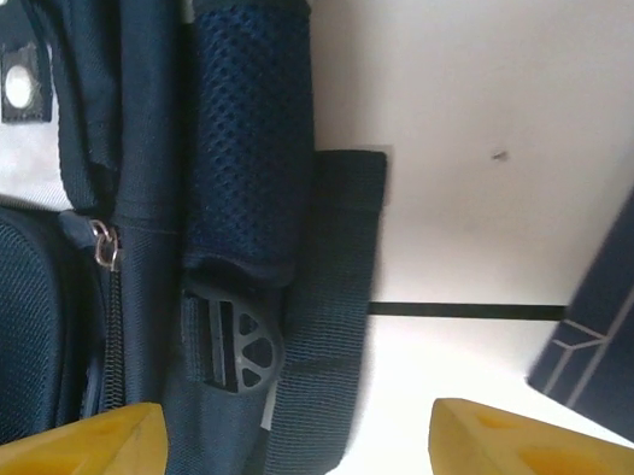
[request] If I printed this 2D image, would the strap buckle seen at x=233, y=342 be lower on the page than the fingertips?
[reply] No.
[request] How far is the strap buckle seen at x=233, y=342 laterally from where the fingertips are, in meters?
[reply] From here, 0.016 m to the left.
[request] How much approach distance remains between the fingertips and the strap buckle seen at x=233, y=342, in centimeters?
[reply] Still 3.4 cm.
